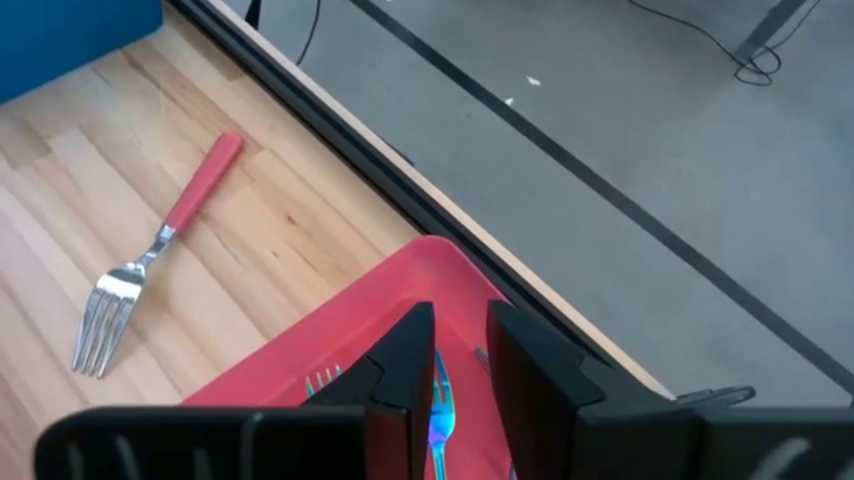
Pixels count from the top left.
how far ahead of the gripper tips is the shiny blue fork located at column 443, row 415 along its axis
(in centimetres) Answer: Looks like 10.4 centimetres.
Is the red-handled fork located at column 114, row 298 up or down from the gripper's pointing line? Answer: It's down in the gripper's frame.
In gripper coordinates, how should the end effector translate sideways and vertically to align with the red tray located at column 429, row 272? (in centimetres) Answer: It's 0.8 centimetres left and 6.3 centimetres down in the gripper's frame.
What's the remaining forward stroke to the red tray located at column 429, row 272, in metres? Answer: 0.165 metres along the approach axis.
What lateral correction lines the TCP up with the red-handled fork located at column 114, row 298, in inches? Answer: Looks like 7.7 inches left.
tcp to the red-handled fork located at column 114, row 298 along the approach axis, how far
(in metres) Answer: About 0.129 metres.
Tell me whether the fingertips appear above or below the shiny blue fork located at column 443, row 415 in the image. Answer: The fingertips appear above the shiny blue fork located at column 443, row 415 in the image.
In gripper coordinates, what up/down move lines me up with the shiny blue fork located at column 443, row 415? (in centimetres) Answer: You'd move 12.6 centimetres down.
